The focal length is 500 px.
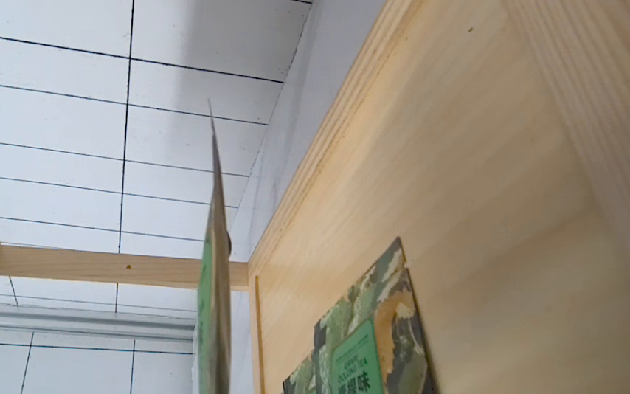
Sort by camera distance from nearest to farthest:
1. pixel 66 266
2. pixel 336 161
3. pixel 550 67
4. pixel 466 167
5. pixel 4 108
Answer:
1. pixel 550 67
2. pixel 466 167
3. pixel 336 161
4. pixel 66 266
5. pixel 4 108

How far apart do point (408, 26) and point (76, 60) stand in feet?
1.064

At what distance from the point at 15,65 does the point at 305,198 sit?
0.994 ft

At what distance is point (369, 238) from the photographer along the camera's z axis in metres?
0.211

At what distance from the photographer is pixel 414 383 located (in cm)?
16.8

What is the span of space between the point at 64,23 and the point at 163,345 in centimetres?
58.0

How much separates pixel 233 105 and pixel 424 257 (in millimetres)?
333

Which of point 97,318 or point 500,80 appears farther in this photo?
point 97,318

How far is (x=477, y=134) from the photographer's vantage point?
15.6cm

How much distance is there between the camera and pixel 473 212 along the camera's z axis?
15.3cm

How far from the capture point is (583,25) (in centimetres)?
12.2

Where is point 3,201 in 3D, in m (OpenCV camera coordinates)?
(-0.376, 0.004, 0.536)

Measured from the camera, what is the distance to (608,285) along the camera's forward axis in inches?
4.47

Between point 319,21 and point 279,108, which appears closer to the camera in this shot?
point 319,21

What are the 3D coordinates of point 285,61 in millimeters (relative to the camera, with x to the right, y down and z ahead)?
(-30, -112, 439)

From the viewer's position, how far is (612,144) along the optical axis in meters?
0.113

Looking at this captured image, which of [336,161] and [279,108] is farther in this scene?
[279,108]

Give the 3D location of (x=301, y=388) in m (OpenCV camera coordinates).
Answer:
(-0.009, 0.090, 0.255)

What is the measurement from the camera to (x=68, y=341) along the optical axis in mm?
763

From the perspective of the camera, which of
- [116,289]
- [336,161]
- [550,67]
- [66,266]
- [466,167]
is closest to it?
[550,67]

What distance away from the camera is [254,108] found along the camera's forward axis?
0.478m

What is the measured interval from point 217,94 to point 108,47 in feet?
0.349
